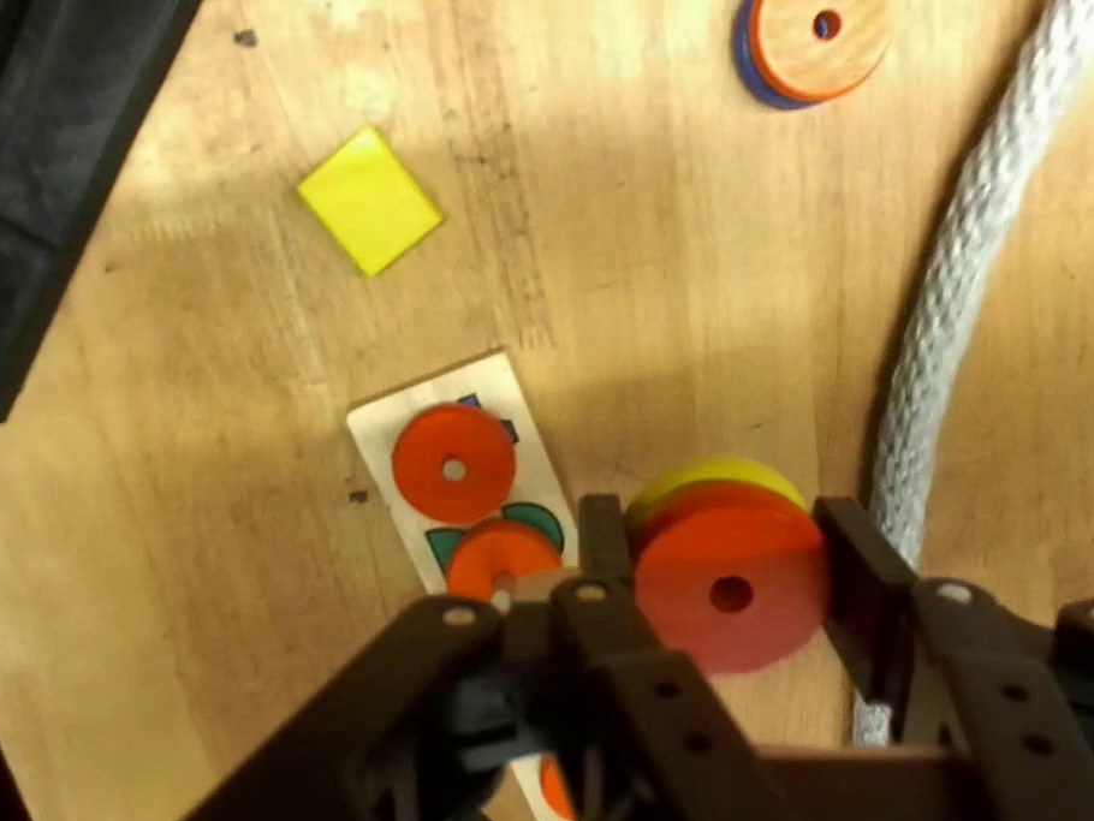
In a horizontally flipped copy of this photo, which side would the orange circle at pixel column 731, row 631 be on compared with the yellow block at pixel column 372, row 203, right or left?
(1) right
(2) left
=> (2)
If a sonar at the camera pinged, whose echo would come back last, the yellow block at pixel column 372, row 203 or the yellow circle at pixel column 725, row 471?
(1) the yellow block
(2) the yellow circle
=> (1)
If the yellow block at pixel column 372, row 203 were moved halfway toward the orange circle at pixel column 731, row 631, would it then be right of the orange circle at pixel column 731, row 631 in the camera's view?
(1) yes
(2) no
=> (2)
